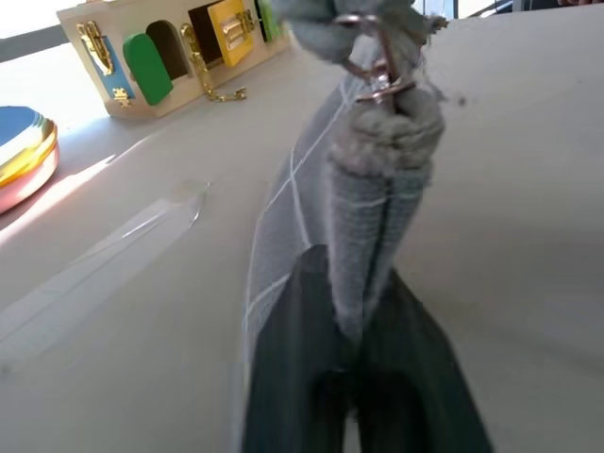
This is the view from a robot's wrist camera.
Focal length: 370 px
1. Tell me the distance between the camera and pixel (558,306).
Approximately 13.7 cm
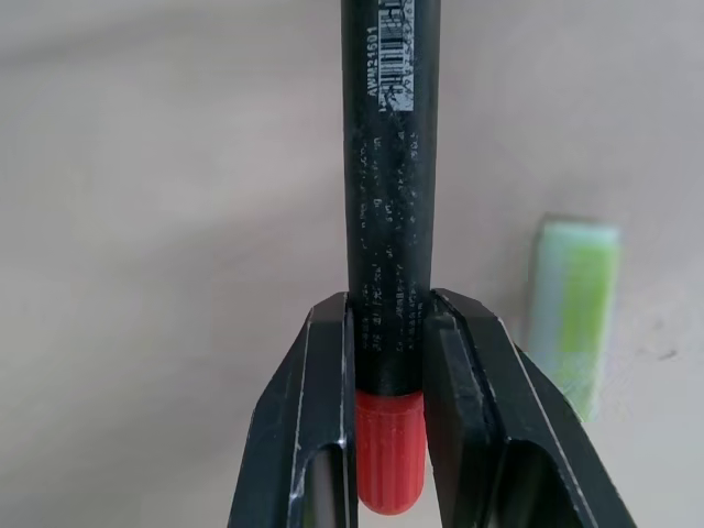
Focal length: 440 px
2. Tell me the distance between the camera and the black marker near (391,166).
Approximately 7.6 cm
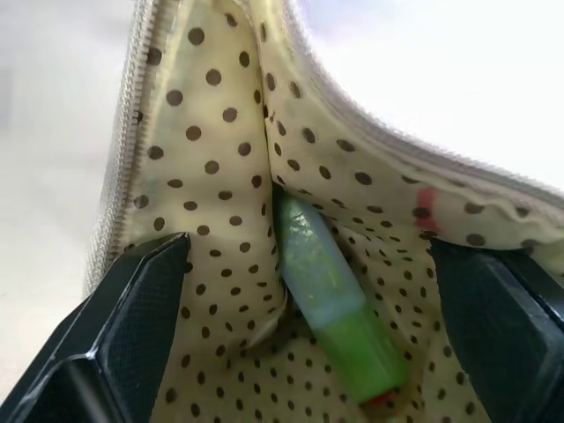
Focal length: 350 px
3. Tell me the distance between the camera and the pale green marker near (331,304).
Approximately 10.9 cm
